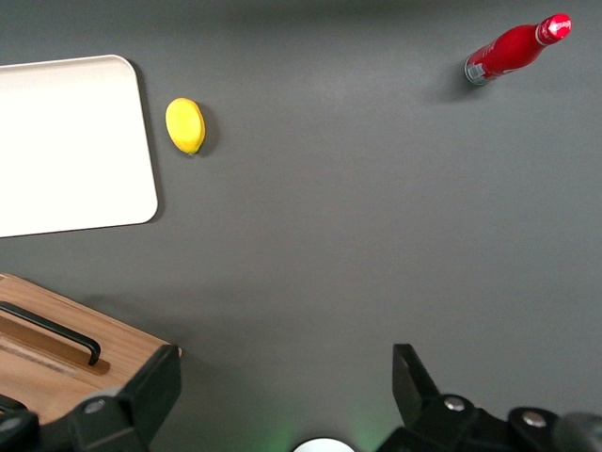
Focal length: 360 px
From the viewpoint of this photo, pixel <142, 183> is 61cm away.
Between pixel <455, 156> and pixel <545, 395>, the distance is 50cm.
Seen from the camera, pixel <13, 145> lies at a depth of 60cm.
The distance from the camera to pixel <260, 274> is 64cm.
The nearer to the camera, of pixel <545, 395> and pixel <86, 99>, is pixel <86, 99>.
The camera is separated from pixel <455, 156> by 62cm.
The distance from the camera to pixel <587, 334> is 67cm.
